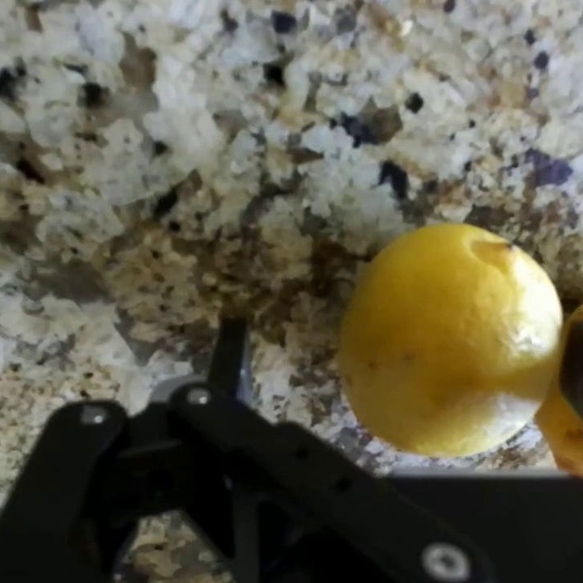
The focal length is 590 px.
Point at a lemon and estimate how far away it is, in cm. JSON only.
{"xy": [451, 325], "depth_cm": 13.6}
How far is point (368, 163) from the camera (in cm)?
16.7
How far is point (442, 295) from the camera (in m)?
0.138
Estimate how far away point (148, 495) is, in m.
0.115
